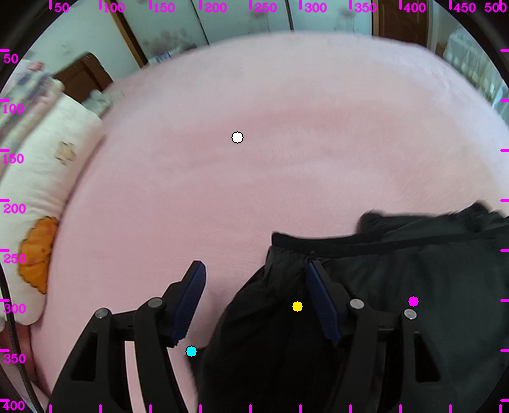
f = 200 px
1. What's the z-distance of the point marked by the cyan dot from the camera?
Approximately 15 centimeters.
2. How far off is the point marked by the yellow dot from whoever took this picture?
Approximately 14 centimeters.
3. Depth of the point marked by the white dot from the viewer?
Approximately 28 centimeters.
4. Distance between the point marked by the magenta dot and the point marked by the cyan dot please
Approximately 21 centimeters.
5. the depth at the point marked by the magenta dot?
Approximately 12 centimeters.
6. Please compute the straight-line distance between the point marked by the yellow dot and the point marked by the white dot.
Approximately 25 centimeters.
